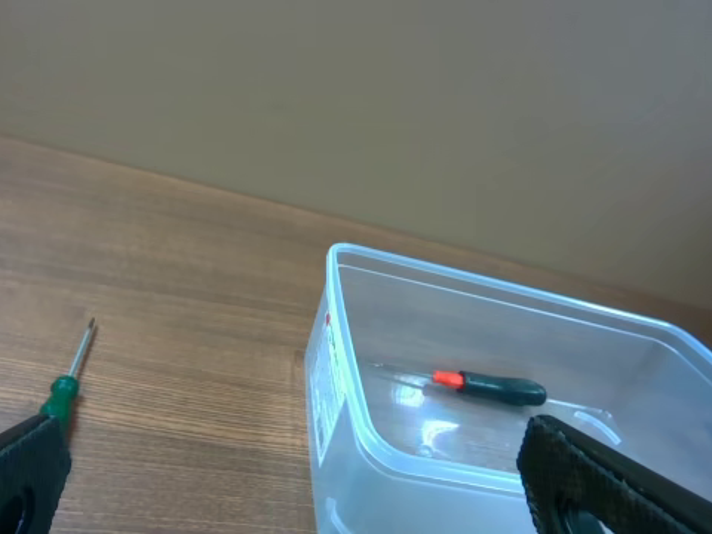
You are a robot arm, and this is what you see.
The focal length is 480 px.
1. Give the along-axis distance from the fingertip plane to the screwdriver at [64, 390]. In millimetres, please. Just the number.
145
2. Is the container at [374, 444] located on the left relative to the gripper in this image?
no
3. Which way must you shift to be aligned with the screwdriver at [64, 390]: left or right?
left
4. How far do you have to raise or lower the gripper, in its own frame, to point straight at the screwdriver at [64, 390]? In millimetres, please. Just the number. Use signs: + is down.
112
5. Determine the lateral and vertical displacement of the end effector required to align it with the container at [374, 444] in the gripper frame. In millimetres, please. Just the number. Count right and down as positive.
33, 82
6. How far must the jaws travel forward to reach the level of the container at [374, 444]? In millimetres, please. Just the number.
77
